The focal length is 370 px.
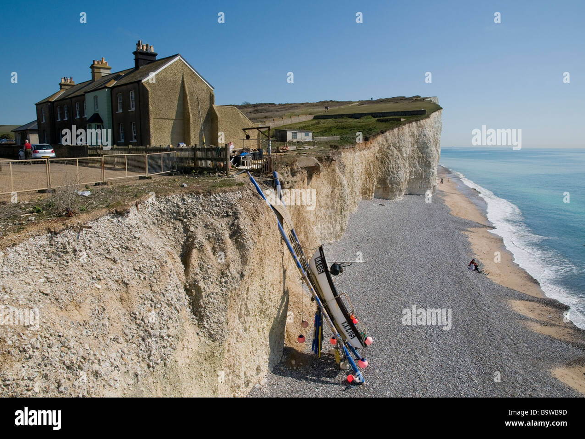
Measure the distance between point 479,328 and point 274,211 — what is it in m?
11.7

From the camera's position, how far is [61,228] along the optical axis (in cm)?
862

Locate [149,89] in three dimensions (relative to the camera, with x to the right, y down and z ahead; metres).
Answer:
(-10.97, -9.95, 28.05)

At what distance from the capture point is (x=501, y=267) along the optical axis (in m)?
26.9

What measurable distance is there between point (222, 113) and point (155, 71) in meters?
6.13

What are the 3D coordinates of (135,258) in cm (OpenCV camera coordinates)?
(-424, 104, 986)

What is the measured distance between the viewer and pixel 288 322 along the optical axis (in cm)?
1556

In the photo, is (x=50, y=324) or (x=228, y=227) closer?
(x=50, y=324)

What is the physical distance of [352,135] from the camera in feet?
140

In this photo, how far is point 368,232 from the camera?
3003 centimetres

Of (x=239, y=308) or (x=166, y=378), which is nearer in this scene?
(x=166, y=378)

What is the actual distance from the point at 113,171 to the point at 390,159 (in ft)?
109

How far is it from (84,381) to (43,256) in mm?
2864

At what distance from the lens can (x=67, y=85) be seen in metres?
42.5

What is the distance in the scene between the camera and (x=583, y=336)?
18.4 m

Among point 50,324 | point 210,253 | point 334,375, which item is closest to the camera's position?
point 50,324

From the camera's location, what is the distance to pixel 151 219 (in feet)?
36.5

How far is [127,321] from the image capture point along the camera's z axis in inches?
359

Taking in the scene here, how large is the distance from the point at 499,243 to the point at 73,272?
1347 inches

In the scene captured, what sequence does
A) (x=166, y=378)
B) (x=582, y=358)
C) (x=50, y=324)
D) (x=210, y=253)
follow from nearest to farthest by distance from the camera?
(x=50, y=324) < (x=166, y=378) < (x=210, y=253) < (x=582, y=358)

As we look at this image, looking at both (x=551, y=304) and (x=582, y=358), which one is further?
(x=551, y=304)

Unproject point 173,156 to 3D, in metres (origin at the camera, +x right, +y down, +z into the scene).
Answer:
(-5.47, -2.91, 16.88)

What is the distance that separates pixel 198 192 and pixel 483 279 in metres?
19.9
